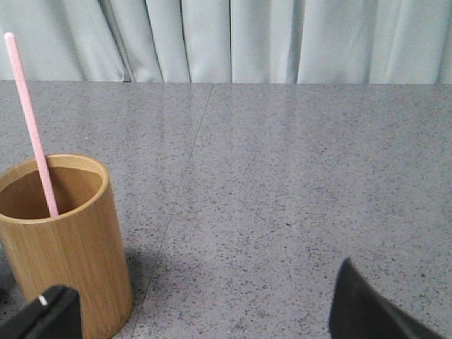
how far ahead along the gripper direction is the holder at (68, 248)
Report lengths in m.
0.15
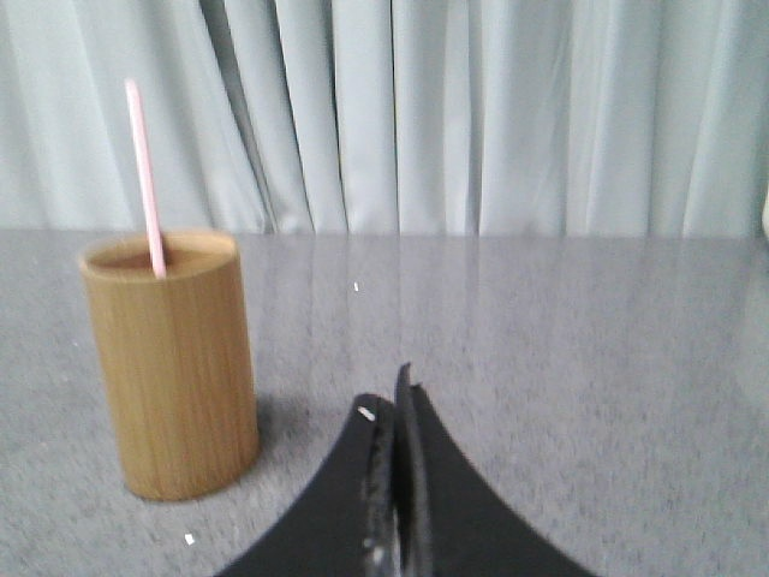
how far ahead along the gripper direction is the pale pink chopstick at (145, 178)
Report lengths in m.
0.25
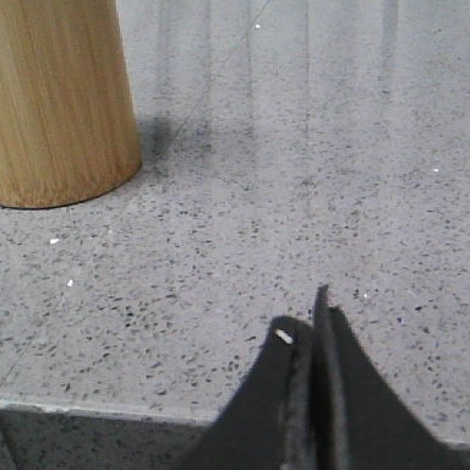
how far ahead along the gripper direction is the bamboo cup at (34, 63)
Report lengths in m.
0.16
